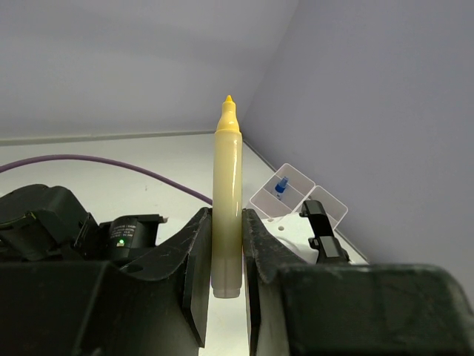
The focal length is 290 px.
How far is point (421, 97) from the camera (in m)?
0.701
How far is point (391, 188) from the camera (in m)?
0.785
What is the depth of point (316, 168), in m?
0.933
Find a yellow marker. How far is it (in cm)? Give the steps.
Position in the image: (224, 224)
Edges: (212, 196), (241, 196)
Apparent size = 241 - 212 = 29 px
True size ~ 1.3 cm
Distance = focal length * true size / apparent size = 290 * 1.3 / 29 = 13.0 cm
